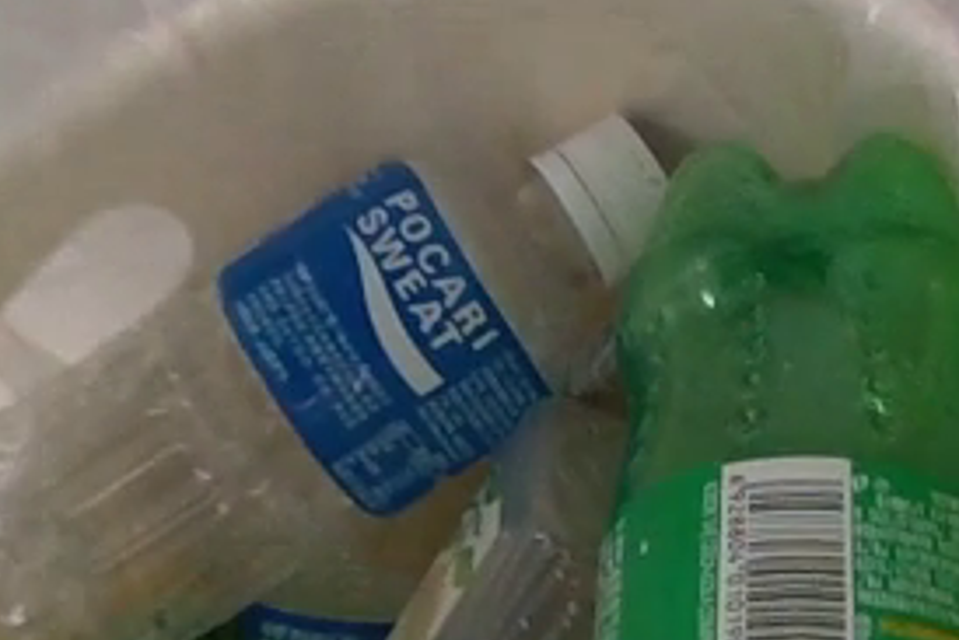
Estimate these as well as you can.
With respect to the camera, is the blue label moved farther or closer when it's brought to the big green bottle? closer
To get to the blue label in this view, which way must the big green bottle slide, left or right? left
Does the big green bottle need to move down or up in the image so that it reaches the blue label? up
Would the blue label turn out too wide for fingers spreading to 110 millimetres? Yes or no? No
